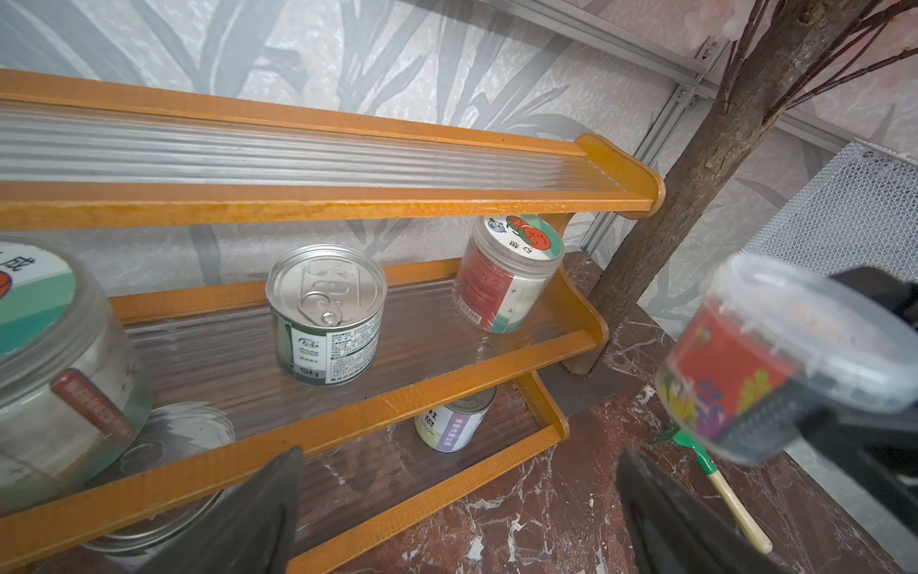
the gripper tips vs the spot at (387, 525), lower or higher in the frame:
higher
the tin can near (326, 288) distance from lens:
214 mm
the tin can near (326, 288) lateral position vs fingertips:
87 mm to the left
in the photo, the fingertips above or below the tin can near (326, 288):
below
